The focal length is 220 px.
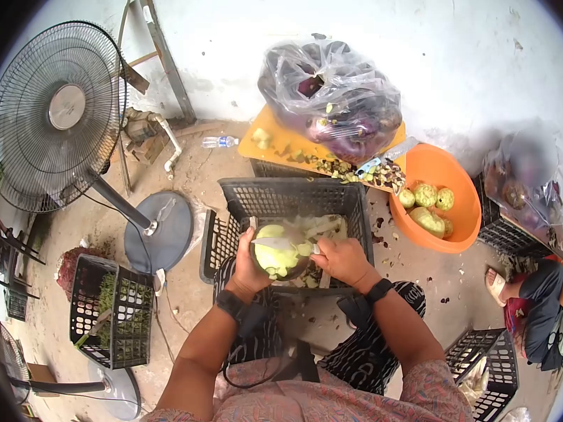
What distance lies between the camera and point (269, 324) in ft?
1.333

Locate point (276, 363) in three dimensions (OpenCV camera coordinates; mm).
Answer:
(-15, 300, 349)

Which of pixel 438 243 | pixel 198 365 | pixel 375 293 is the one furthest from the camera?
pixel 438 243

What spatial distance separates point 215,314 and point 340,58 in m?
0.744

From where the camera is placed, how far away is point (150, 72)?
94.6 cm

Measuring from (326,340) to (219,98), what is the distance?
1320 mm

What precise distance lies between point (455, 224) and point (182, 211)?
1.304 metres

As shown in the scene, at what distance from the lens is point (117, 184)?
1.100 m

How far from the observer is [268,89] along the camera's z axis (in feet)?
1.875

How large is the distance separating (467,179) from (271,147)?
3.038 ft

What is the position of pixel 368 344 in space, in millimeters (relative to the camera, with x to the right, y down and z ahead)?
(160, 246, 321)

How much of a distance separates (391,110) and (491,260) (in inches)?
39.36

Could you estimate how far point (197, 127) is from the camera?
1244 millimetres

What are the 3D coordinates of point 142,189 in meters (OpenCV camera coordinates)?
(-0.811, -0.134, 1.072)

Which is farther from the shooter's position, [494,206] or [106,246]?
[106,246]

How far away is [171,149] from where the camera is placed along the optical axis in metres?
1.175

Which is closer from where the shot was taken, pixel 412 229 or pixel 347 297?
pixel 347 297

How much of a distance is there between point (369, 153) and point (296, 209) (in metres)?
0.382

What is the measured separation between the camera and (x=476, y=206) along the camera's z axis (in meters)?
0.685

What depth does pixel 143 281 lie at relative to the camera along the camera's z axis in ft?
2.431

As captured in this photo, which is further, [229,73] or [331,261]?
[229,73]

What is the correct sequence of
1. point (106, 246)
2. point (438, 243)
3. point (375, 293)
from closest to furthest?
point (375, 293) < point (438, 243) < point (106, 246)

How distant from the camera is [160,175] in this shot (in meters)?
1.099
